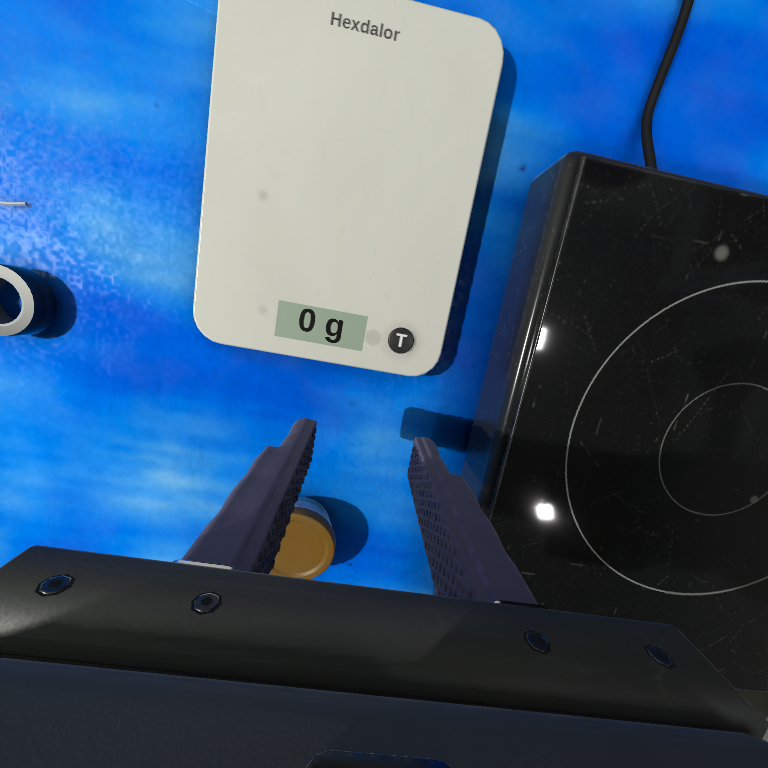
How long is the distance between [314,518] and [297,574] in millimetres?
51

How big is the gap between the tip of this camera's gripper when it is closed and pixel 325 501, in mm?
112

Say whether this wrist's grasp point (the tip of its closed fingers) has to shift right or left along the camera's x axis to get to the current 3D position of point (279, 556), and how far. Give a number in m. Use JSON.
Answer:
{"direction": "left", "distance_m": 0.065}

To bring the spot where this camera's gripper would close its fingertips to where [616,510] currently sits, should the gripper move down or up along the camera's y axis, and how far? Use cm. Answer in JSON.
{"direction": "down", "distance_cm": 4.5}

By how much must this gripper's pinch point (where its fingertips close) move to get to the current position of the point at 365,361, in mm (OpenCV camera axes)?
(-1, -52, 50)

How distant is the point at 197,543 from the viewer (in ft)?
0.296

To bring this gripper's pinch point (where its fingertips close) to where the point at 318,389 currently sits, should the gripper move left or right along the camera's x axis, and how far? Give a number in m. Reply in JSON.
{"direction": "left", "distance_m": 0.037}

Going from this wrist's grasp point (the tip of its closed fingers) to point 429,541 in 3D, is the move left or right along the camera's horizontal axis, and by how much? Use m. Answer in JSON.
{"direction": "right", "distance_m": 0.029}

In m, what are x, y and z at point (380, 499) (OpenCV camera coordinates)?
(-0.003, 0.093, 0.295)

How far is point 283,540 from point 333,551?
0.122ft

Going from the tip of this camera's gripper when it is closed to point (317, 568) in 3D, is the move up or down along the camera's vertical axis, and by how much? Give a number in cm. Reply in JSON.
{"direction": "down", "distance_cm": 10.2}

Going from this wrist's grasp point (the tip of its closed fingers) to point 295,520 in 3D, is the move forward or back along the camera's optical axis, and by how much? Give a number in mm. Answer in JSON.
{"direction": "forward", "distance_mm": 55}

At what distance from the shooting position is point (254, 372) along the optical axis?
27.0cm

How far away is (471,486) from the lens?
0.254m

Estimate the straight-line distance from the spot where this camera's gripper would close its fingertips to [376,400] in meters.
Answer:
0.078

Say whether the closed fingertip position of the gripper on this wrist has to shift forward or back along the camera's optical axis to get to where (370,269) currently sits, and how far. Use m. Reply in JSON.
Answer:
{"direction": "forward", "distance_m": 0.037}

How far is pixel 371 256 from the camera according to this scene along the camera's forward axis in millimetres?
241

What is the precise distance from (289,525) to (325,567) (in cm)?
4.4

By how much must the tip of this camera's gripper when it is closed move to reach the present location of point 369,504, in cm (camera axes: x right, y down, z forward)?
(0.0, 6.1, 9.1)

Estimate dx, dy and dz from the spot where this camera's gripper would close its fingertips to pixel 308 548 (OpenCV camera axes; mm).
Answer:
(-44, 85, 65)
